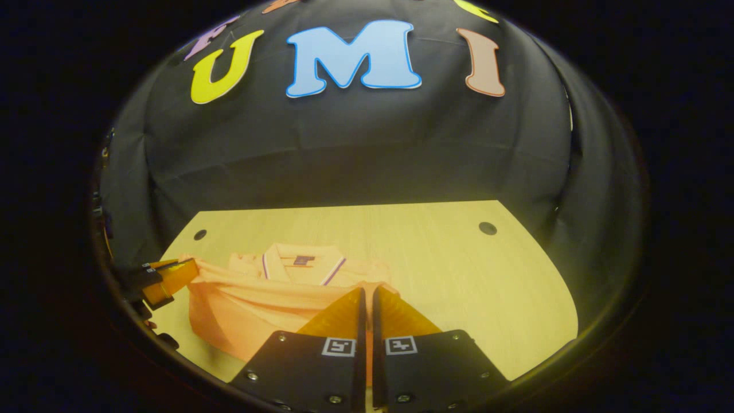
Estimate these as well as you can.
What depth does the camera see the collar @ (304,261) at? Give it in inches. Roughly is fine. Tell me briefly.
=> 13 inches from the camera.
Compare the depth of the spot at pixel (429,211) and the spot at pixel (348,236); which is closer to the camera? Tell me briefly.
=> The nearer one is the spot at pixel (348,236).
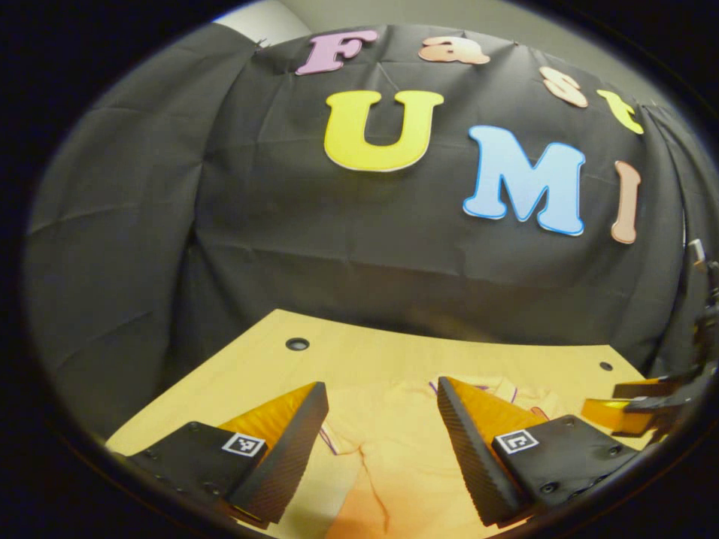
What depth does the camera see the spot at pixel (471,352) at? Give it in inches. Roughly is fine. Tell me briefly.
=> 20 inches from the camera.
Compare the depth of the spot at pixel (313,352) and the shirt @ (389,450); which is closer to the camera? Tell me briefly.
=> The nearer one is the shirt @ (389,450).
